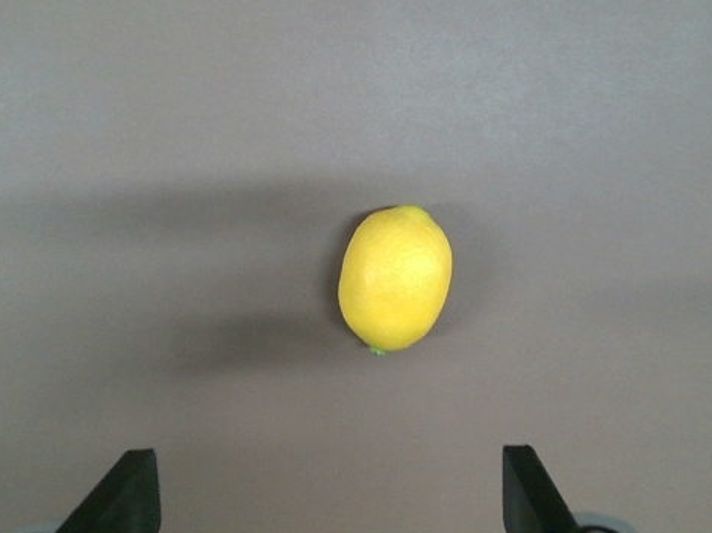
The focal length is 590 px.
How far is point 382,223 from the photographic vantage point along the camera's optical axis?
1.051 ft

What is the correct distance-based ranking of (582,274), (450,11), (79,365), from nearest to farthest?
(450,11)
(582,274)
(79,365)

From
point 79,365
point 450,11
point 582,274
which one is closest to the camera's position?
point 450,11

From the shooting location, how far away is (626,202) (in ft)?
1.19

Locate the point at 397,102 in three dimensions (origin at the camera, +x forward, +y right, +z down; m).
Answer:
(0.353, 0.025, -0.100)

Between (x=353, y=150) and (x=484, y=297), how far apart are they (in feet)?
0.41

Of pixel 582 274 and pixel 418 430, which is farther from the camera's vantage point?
pixel 418 430

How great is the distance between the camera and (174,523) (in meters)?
0.42

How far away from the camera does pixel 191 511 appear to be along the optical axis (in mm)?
421

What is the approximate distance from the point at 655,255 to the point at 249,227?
0.26 m

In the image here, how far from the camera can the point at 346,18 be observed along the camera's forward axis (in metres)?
0.34

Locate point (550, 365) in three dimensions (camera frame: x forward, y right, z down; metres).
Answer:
(0.388, 0.129, 0.066)

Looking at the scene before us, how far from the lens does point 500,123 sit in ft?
1.16

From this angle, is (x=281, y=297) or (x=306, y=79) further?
(x=281, y=297)

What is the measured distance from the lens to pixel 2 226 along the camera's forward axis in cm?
38.0

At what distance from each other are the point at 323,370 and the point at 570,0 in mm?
277

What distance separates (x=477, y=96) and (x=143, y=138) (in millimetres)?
208

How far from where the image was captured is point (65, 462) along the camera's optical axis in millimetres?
416

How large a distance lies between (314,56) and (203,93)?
71mm

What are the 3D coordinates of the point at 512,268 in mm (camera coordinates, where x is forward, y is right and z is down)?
(374, 101, 1)

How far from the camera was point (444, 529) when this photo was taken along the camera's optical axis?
1.370ft

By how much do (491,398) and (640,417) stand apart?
10.2 cm

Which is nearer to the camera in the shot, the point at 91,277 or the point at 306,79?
the point at 306,79
